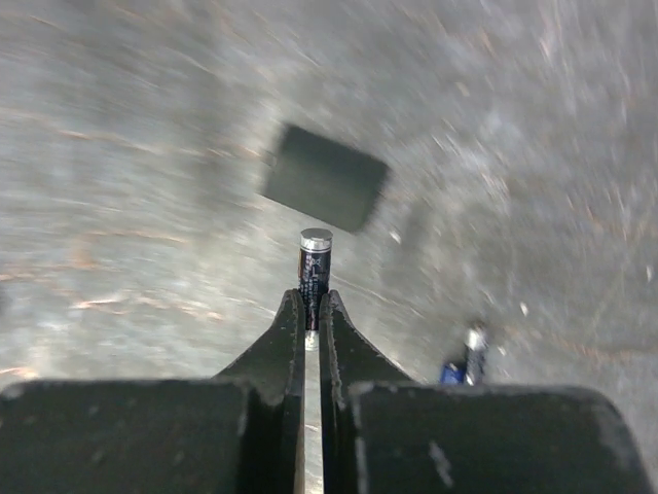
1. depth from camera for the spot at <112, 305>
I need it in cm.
25.6cm
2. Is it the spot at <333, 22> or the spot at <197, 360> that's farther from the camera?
the spot at <197, 360>
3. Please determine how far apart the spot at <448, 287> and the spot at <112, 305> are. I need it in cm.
18.9cm
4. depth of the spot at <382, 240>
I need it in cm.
22.5cm
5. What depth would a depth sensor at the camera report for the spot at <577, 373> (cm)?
22.2cm
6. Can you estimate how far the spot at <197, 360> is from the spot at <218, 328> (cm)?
2.4cm
